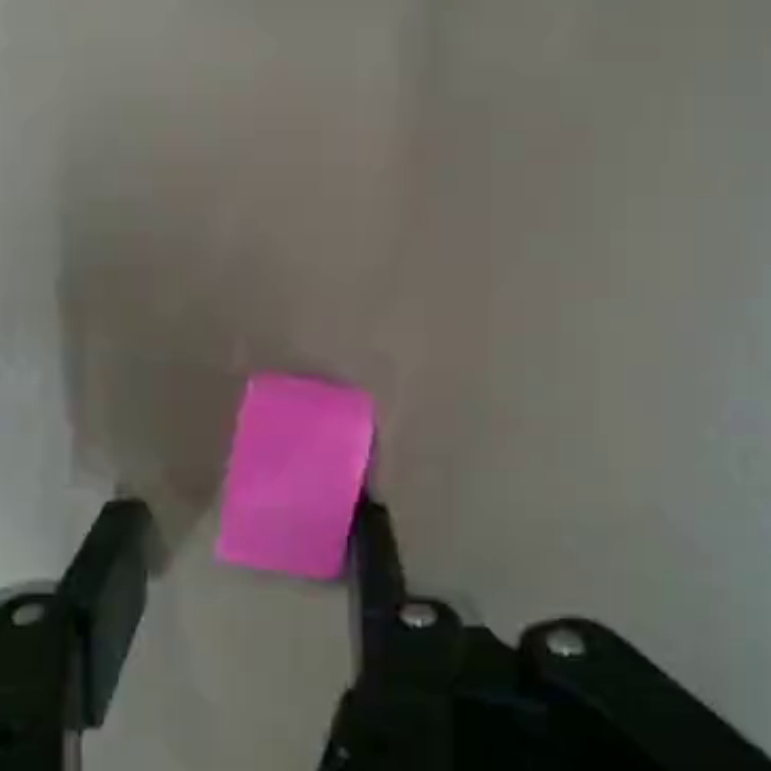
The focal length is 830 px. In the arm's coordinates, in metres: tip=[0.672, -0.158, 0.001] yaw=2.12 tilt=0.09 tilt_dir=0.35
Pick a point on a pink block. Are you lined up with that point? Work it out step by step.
Pink block: pixel (293, 475)
Spot straight below the gripper: (248, 542)
Offset right in the picture ≈ 0.009 m
Offset up in the picture ≈ 0.019 m
Picture right, in the arm's axes = (cos(yaw), sin(yaw)) = (cos(2.12), sin(2.12)) = (-0.522, 0.853)
Picture up, in the arm's axes = (-sin(yaw), cos(yaw)) = (-0.853, -0.522)
Move = offset right × picture right + offset up × picture up = 0.009 × (-0.522, 0.853) + 0.019 × (-0.853, -0.522) = (-0.021, -0.002) m
New position = tip + move = (0.672, -0.158) + (-0.021, -0.002) = (0.651, -0.160) m
Length of the move = √((-0.021)² + (-0.002)²) = 0.021 m
Lined up (within 0.02 m)? 0.021 ≥ 0.02, so no
